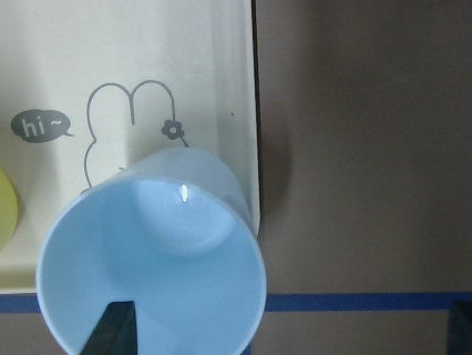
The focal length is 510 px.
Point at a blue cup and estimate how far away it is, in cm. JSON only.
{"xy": [160, 236], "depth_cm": 24.4}
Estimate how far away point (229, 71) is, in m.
0.239
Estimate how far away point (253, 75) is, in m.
0.239
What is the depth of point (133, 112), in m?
0.244
